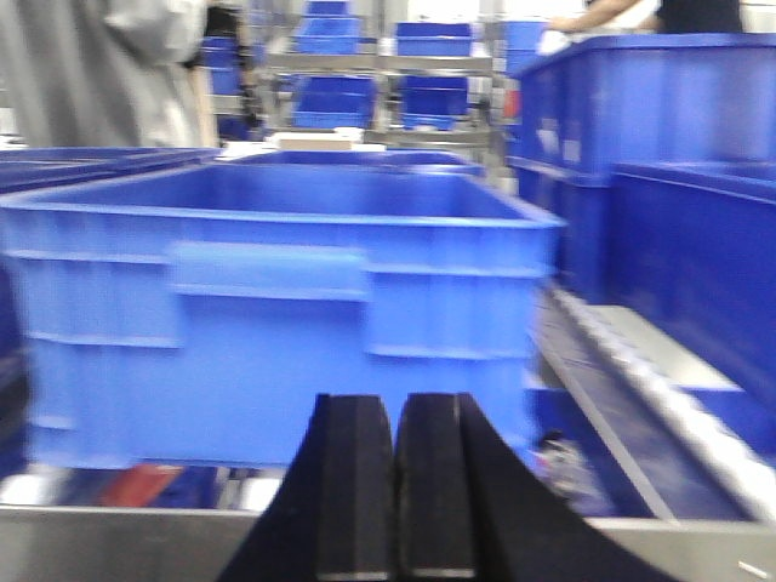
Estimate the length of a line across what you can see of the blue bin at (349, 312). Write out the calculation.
True size ≈ 29.8 cm
Endpoints: (24, 316), (533, 311)
Size in the image = √((533 − 24)² + (316 − 311)²) = 509 px
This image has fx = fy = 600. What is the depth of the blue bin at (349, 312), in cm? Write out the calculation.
Depth = focal length × true size / size in the image = 600 × 29.8 / 509 = 35.1 cm
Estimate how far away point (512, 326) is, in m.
0.35
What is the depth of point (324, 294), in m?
0.33
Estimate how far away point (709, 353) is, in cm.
54.6
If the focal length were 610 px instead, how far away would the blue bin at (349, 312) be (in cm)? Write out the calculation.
Depth = focal length × true size / size in the image = 610 × 29.8 / 509 = 35.7 cm
